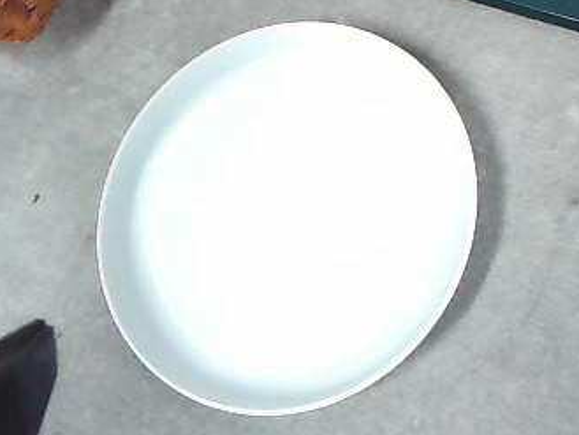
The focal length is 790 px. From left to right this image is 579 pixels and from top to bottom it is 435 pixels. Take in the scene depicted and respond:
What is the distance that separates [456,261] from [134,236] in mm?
164

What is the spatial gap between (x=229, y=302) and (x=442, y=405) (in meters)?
0.110

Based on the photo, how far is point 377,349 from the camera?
348 mm

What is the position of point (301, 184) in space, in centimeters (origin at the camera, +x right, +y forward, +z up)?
(0.6, 38.6, 1.6)

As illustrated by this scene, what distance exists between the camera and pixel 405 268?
0.356 m

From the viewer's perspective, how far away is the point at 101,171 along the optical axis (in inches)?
17.16

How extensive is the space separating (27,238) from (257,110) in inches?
5.70

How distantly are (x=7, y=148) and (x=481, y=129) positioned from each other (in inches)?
10.54

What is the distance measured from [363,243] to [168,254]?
0.100 metres

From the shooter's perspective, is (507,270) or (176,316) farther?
(176,316)

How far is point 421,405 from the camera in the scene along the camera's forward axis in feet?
1.127

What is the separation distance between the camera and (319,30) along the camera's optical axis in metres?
0.394

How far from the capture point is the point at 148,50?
0.446 meters

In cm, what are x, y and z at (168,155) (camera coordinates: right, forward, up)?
(-6.3, 41.6, 3.2)

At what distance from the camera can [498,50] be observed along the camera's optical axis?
0.372 metres

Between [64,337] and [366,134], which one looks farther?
[64,337]

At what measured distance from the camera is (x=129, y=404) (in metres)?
0.394

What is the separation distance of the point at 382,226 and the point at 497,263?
5.4 cm

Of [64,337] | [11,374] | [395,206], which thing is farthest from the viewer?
[64,337]

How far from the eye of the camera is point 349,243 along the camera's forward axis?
369 millimetres

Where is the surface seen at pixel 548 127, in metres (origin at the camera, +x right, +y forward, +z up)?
(0.118, 0.353, 0.041)

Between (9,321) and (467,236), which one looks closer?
(467,236)

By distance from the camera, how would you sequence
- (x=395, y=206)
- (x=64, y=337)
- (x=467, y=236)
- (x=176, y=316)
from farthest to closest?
(x=64, y=337) > (x=176, y=316) > (x=395, y=206) > (x=467, y=236)
